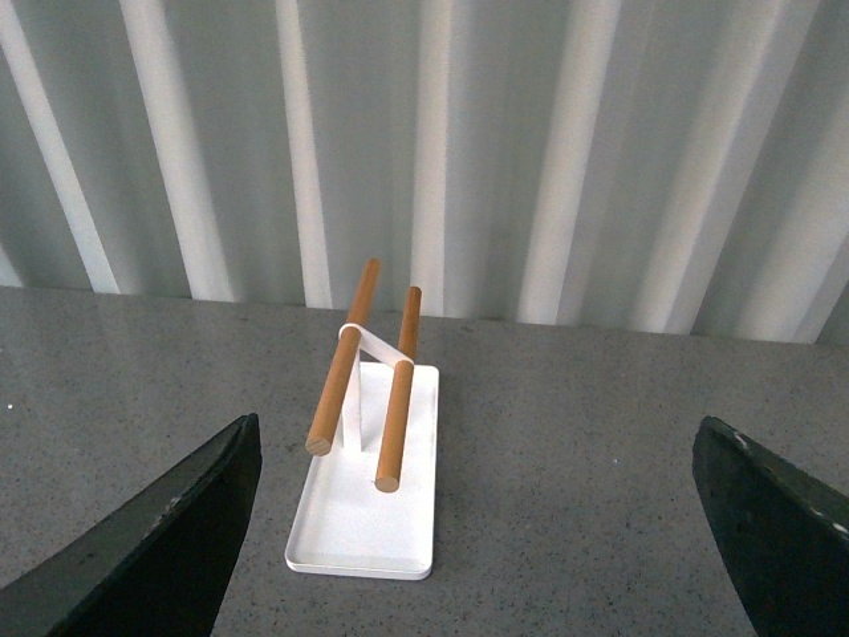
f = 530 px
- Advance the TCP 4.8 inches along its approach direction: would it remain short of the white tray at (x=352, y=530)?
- yes
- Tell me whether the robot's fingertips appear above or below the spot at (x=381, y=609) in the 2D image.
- above
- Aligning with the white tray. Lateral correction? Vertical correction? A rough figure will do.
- left by 2 inches / down by 10 inches
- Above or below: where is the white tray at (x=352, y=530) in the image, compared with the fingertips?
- below
